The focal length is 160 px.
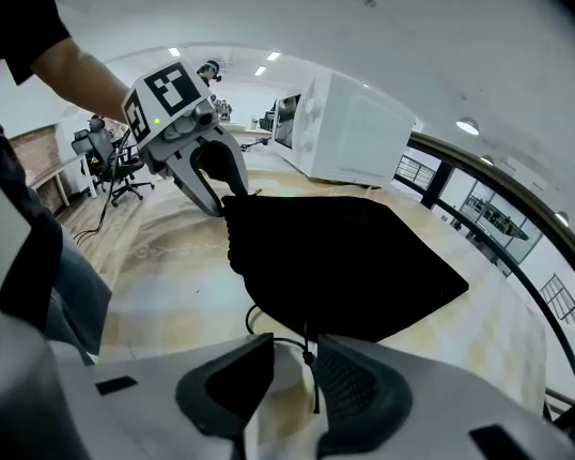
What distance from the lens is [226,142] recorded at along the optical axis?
0.714ft

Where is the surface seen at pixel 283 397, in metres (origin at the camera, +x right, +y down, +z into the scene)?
(-0.004, 0.103, 0.069)

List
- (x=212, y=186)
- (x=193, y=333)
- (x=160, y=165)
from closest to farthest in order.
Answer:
(x=193, y=333)
(x=160, y=165)
(x=212, y=186)

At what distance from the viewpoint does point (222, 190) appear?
0.306 meters

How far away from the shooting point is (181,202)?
24.8 cm

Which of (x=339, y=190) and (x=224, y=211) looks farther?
(x=339, y=190)

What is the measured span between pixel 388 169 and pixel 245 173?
42.7 cm

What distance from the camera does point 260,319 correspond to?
4.48 inches

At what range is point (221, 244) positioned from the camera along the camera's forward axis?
0.180 metres

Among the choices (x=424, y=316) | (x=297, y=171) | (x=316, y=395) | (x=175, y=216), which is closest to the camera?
(x=316, y=395)

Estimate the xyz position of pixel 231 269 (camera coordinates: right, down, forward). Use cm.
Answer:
(-5.6, 3.8, 15.3)

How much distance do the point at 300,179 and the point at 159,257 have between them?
35.3cm

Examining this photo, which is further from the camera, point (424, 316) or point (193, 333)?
point (424, 316)

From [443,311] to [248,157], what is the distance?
2.116ft

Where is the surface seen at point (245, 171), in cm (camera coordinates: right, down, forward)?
(-6.4, -8.9, 24.2)

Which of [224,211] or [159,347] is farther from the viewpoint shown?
[224,211]

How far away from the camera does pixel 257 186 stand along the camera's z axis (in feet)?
1.106

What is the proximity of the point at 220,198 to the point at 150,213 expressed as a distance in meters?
0.119

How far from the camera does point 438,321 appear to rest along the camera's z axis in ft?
0.400

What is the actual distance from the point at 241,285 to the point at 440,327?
0.734ft

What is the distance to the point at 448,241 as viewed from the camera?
29.7cm

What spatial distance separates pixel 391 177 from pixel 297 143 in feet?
1.020

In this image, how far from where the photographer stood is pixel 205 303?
119mm
